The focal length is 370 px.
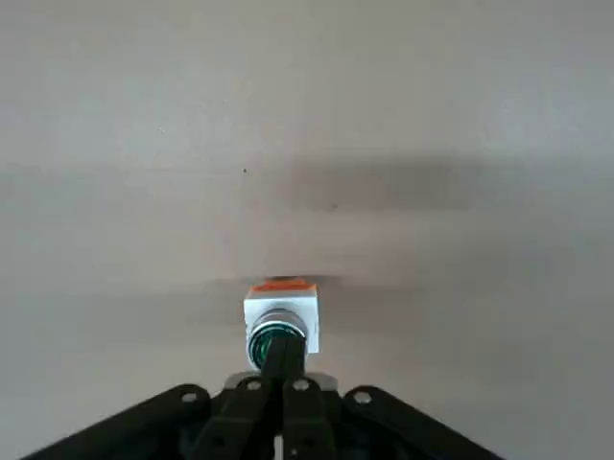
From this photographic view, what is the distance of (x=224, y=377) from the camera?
24.3 cm

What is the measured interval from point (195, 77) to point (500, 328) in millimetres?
242

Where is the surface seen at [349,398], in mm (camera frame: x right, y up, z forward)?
(12, -47, 107)

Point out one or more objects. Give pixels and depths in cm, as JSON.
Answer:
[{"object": "green button switch", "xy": [278, 329], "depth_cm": 17.0}]

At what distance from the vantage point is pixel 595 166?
22.0cm

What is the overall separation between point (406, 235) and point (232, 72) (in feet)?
0.455

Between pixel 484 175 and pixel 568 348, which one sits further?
pixel 568 348

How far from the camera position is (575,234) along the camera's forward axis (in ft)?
0.749

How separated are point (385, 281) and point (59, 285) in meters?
0.204

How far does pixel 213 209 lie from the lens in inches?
8.76

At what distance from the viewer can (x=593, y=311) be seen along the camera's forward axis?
23.8cm

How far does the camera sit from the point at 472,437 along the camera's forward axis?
10.01 inches

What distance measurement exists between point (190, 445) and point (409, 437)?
4.9 cm

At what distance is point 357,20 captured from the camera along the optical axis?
204 millimetres

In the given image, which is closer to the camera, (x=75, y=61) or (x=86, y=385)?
(x=75, y=61)

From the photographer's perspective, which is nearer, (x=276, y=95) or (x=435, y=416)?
(x=276, y=95)

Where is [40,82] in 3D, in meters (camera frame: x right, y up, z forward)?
(-0.151, 0.086, 0.208)

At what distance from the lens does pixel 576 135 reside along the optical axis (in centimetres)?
21.7
